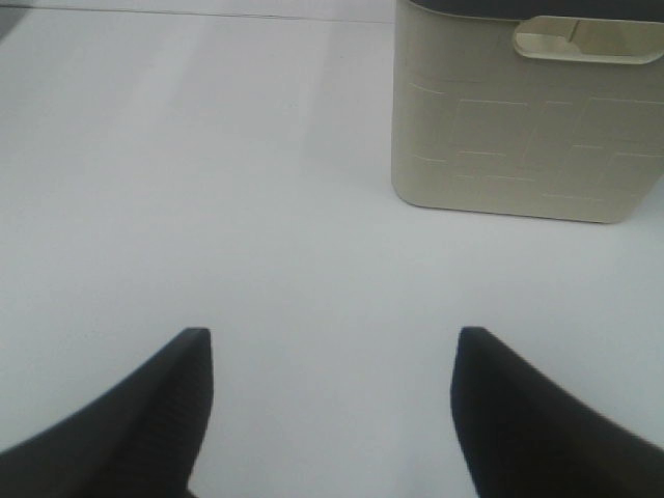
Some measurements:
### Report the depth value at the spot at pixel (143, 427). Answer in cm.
Close to 8cm.

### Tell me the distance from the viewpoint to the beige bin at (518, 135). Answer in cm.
I'd say 39cm.

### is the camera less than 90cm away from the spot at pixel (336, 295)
yep

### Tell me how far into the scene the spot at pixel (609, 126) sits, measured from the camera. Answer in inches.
The depth is 15in.

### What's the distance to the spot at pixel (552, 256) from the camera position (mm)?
Its depth is about 449mm.

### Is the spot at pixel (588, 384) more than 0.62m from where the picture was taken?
nope

